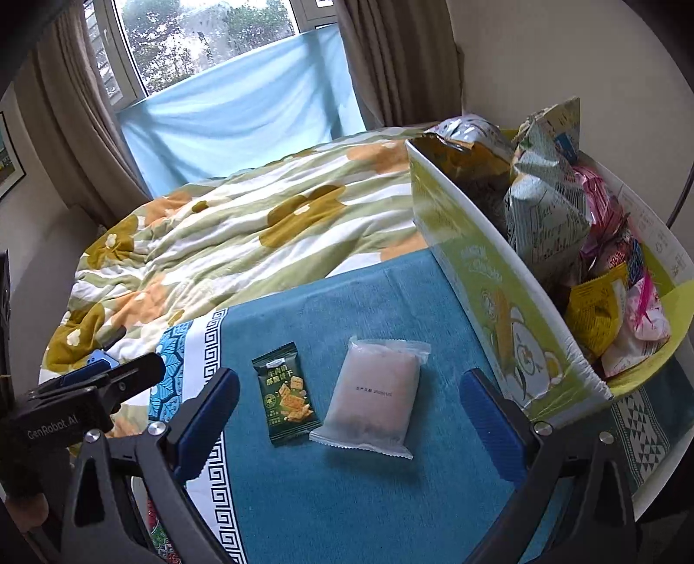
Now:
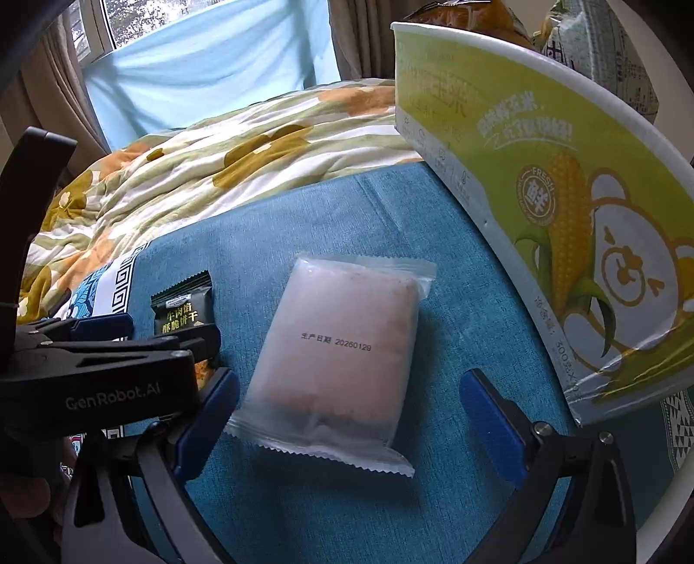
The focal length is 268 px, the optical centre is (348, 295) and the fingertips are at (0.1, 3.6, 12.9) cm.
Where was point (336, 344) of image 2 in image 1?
[374, 392]
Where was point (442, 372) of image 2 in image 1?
[433, 405]
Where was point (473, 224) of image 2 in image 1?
[462, 308]
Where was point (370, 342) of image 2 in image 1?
[391, 391]
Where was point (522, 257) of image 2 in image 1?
[485, 336]
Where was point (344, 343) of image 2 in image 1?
[378, 392]
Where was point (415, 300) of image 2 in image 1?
[416, 367]
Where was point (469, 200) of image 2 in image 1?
[459, 293]
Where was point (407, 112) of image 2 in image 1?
[419, 216]
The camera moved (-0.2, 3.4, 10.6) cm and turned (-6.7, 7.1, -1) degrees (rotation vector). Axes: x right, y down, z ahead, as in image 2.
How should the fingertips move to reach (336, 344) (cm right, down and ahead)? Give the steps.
Match in image 1: (374, 392)
Lens distortion: too large to triangulate
Depth by eye ≈ 11.2 cm
Right of the camera = (x - centre x) × depth / focal length = (336 - 348) × 11.2 / 268 = -0.5 cm
Down from the camera = (y - centre y) × depth / focal length = (344 - 295) × 11.2 / 268 = 2.0 cm
From the fingertips = (right, down, depth) - fingertips = (-0.5, 2.0, 11.2) - (0.1, 3.6, 12.9) = (-0.6, -1.6, -1.7) cm
Between the fingers? no
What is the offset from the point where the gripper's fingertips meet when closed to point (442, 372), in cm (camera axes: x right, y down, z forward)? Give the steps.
Match in image 1: (433, 405)
Lens distortion: too large to triangulate
Depth by eye ≈ 13.3 cm
Right of the camera ≈ 5.0 cm
Down from the camera ≈ 4.1 cm
From the fingertips = (right, down, depth) - fingertips = (5.0, 4.1, 13.3) - (0.1, 3.6, 12.9) = (4.9, 0.5, 0.4) cm
Between the fingers? maybe
